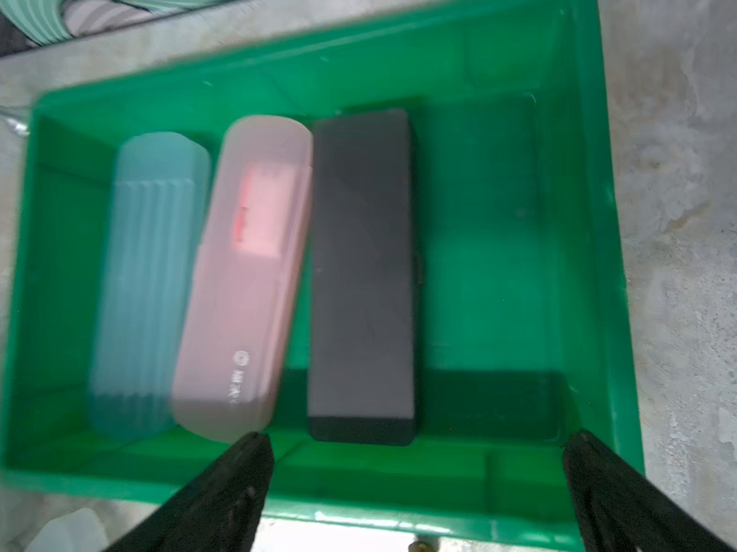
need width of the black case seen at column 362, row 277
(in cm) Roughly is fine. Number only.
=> 7
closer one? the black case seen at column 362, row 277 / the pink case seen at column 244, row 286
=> black case
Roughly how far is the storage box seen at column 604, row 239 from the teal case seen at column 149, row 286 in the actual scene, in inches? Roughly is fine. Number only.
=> 12
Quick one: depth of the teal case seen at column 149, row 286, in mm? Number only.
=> 242
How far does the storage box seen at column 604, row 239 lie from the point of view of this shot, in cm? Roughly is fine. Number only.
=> 13
